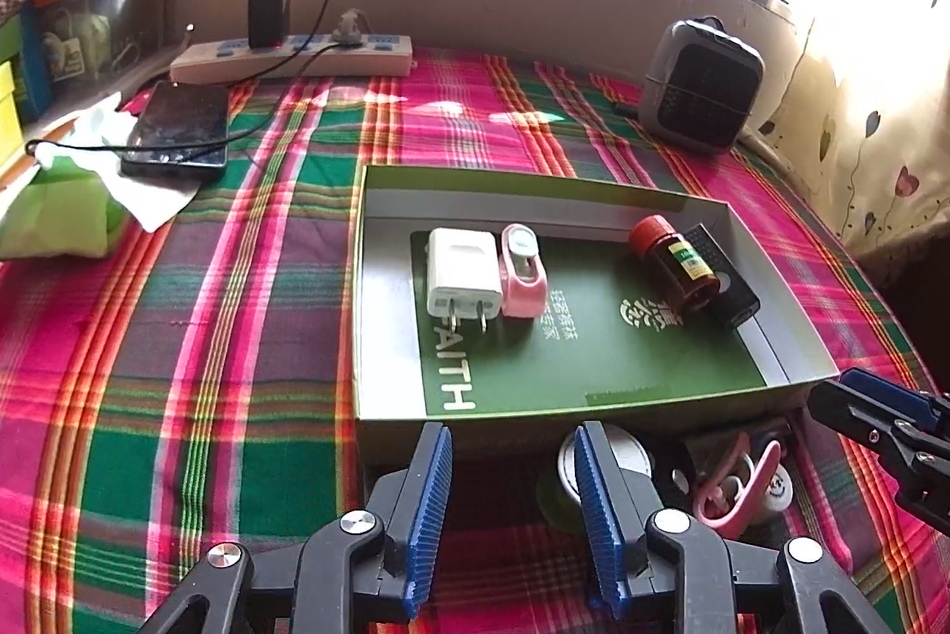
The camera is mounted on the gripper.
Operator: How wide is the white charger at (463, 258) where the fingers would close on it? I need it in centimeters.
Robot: 3.2 centimeters or so.
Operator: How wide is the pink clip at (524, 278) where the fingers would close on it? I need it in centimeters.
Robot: 2.1 centimeters or so.
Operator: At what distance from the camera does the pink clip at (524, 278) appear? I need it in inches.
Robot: Looks like 8.2 inches.
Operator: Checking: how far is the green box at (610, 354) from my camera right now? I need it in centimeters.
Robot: Estimated at 21.6 centimeters.
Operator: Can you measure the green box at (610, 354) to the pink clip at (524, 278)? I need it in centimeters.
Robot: About 5.6 centimeters.
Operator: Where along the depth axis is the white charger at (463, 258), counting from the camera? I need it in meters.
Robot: That's 0.206 meters.
